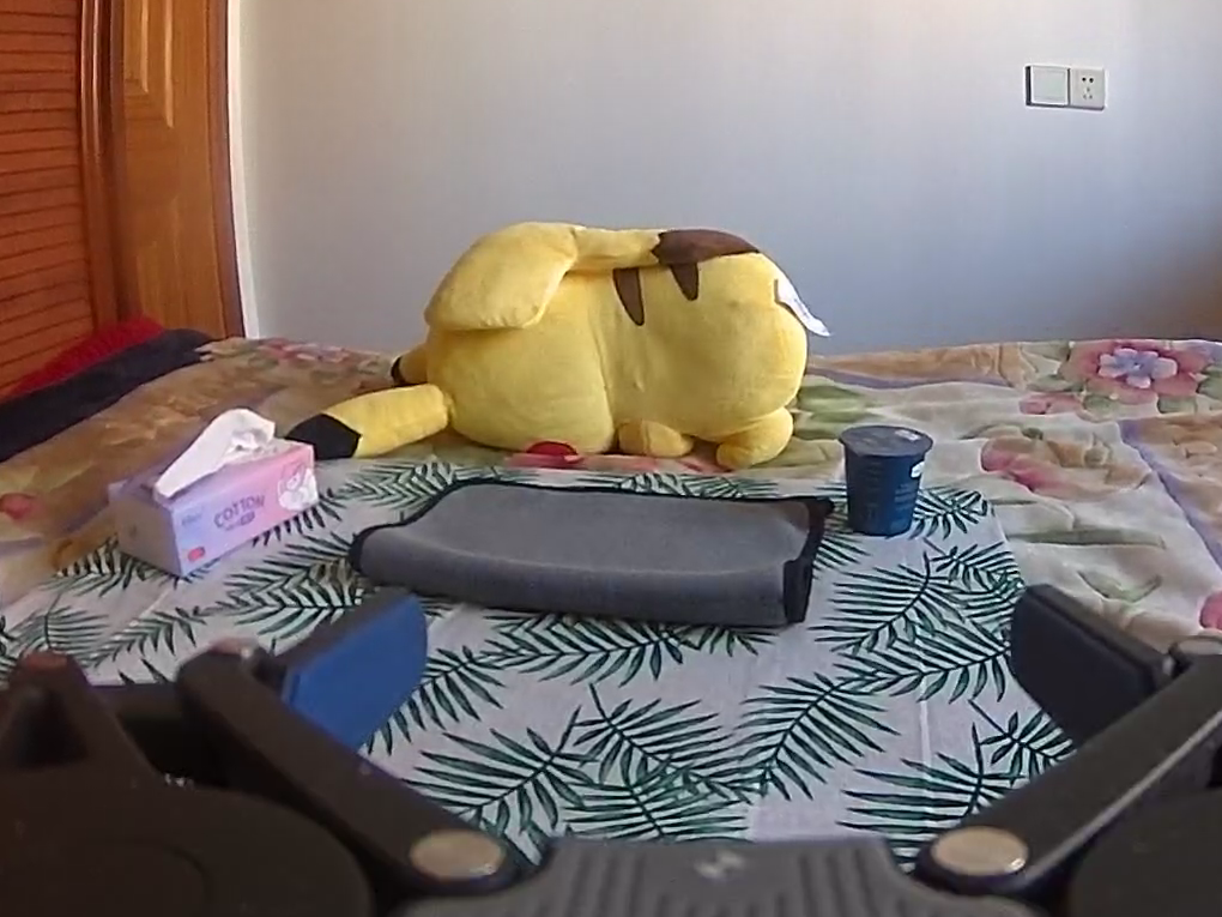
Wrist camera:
Which direction, left or right, should a viewer glance to move from the pink tissue pack over to the dark blue cup in this picture? Answer: right
Which direction, left or right as seen in the image, should the dark blue cup be nudged to get it closer to the pink tissue pack? Answer: left
